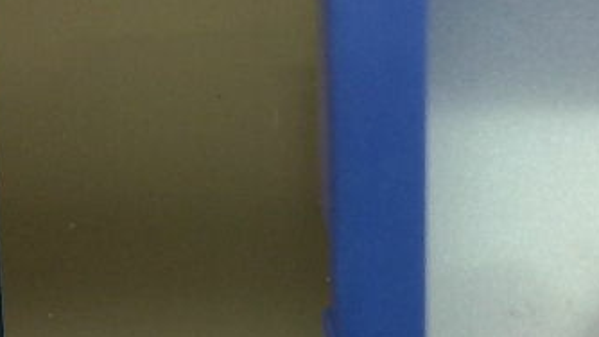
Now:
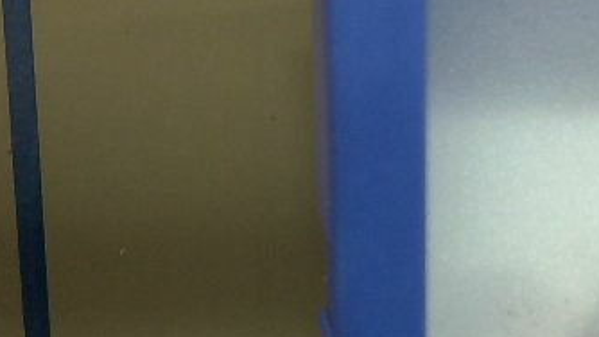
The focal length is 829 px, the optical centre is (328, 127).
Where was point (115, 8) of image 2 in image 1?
out of view
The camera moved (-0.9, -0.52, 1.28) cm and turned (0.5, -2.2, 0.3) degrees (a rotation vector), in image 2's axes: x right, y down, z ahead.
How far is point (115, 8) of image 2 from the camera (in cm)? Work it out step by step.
In image 1: out of view, so can't triangulate
Depth: about 30.5 cm
